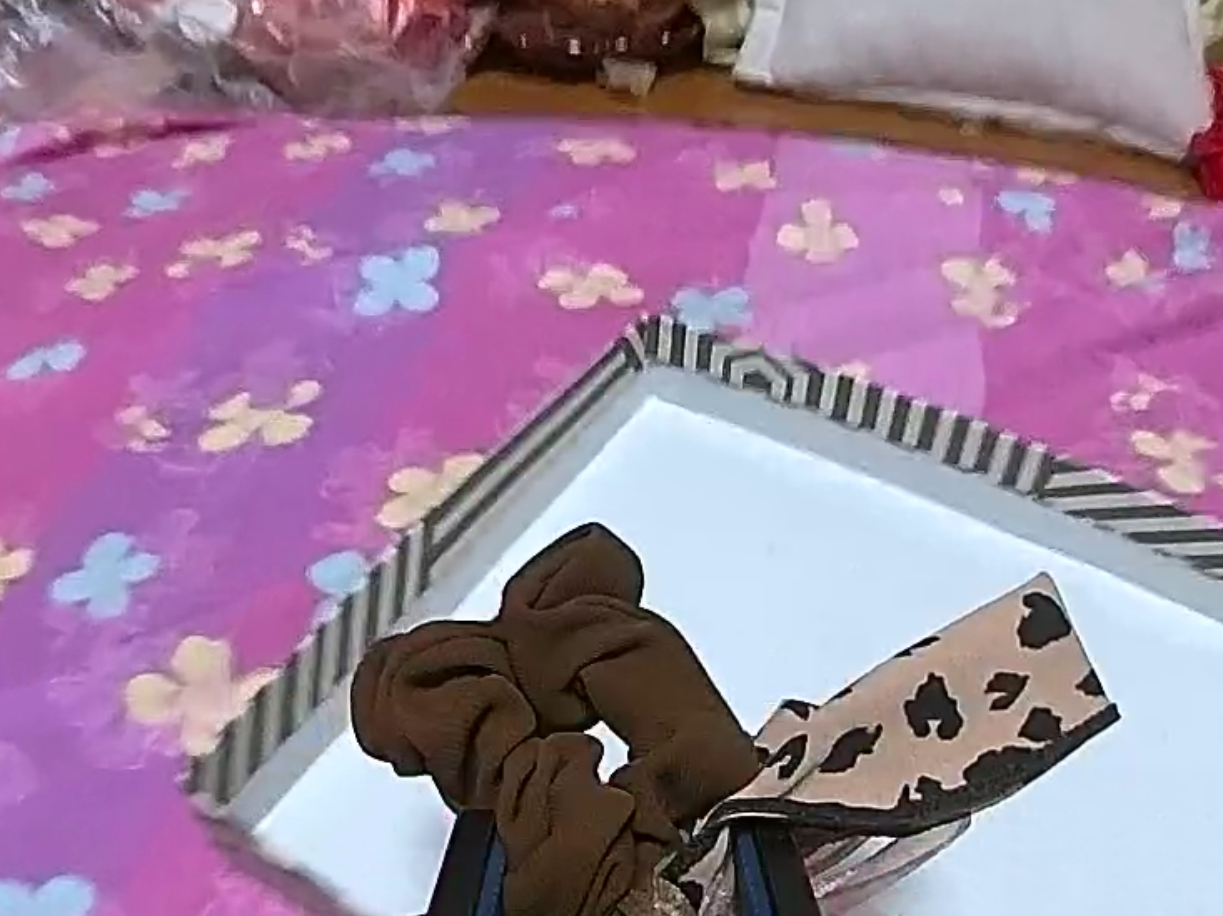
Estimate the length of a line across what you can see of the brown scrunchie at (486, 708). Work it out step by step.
Actual span ≈ 4.0 cm
Edge pixels: (474, 622), (668, 852)
Apparent span = √((668 − 474)² + (852 − 622)²) = 301 px
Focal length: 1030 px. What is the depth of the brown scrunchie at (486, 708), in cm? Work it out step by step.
Depth = focal length × actual span / apparent span = 1030 × 4.0 / 301 = 13.7 cm
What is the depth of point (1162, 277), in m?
0.425
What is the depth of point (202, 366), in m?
0.397
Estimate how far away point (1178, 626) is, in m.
0.299
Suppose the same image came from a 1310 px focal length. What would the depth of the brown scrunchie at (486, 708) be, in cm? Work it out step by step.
Depth = focal length × actual span / apparent span = 1310 × 4.0 / 301 = 17.4 cm
